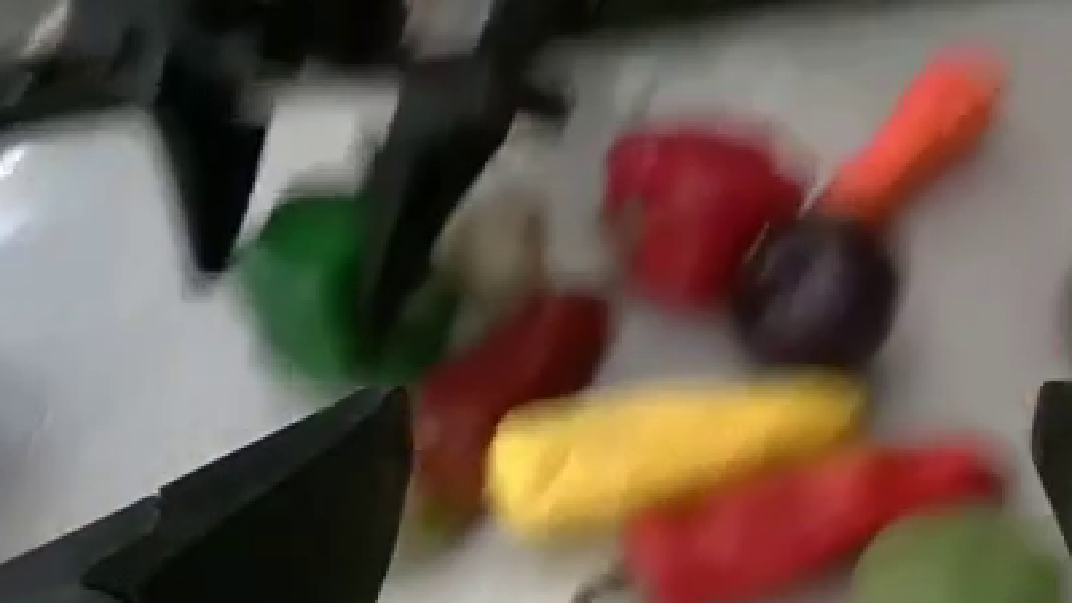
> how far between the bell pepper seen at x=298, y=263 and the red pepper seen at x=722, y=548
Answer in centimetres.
Roughly 16.9 centimetres
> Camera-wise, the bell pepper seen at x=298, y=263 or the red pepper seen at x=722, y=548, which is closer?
The red pepper
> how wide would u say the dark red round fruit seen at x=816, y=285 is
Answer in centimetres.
Roughly 5.2 centimetres
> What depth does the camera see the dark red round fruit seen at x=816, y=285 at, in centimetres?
Roughly 27.2 centimetres
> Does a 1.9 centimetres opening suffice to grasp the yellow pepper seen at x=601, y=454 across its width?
Nope
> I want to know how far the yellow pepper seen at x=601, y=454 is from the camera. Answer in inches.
Roughly 10.3 inches
